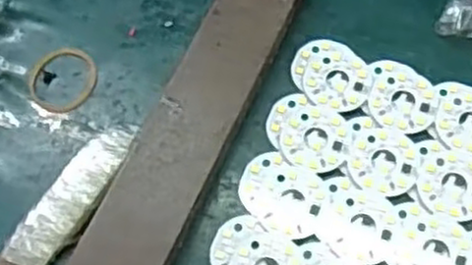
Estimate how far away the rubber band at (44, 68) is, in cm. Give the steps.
Edge pixels: (27, 81), (97, 81)
Real span ~ 3.3 cm
Span in pixels = 97 - 27 = 70 px
Focal length ~ 750 px
Depth = focal length * real span / span in pixels = 750 * 3.3 / 70 = 35.4 cm
